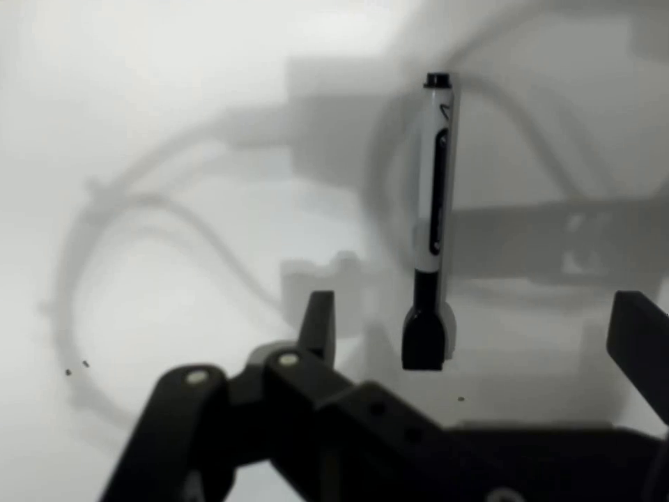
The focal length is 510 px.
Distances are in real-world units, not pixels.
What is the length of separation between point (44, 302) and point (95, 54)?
107mm

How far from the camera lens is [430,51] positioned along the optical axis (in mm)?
182

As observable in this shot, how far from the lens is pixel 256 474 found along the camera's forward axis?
25.1cm

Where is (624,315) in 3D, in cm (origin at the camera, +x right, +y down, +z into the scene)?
(8.5, 1.9, 14.4)

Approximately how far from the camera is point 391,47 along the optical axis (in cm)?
18.2

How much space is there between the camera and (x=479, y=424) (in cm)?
24.0

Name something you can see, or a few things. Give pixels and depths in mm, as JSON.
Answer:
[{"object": "pen", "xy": [434, 182], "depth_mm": 192}]

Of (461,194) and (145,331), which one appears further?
(145,331)

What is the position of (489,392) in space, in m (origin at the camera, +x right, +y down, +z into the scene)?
(0.072, 0.066, 0.233)

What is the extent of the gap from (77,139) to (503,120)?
0.16 meters

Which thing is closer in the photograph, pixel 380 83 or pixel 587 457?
pixel 587 457

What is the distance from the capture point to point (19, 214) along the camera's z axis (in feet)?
0.70

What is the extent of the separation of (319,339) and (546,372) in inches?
5.70

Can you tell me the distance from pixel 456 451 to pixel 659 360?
3.20 inches

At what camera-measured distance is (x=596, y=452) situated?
0.281 feet

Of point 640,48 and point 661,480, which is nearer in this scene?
point 661,480

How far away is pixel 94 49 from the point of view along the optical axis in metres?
0.19

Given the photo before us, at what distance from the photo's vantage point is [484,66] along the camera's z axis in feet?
0.60
